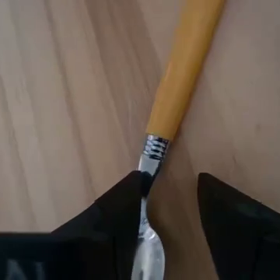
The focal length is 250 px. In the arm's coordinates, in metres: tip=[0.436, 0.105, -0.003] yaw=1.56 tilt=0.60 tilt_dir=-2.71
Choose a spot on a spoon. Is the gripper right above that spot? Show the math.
Spoon: pixel (184, 70)
Going straight down, the gripper lands at: (175, 186)
Error right in the image: about 0.006 m
Error up in the image: about 0.050 m
Image right, in the arm's axes = (cos(yaw), sin(yaw)) = (cos(1.56), sin(1.56)) = (0.011, 1.000)
Image up, in the arm's axes = (-sin(yaw), cos(yaw)) = (-1.000, 0.011)
Move = error right * image right + error up * image up = 0.006 * (0.011, 1.000) + 0.050 * (-1.000, 0.011) = (-0.050, 0.007) m
Target = tip + move = (0.436, 0.105) + (-0.050, 0.007) = (0.386, 0.112) m
Length of the move = sqrt((-0.050)^2 + 0.007^2) = 0.050 m
Lined up (within 0.02 m)? 0.050 >= 0.02, so no
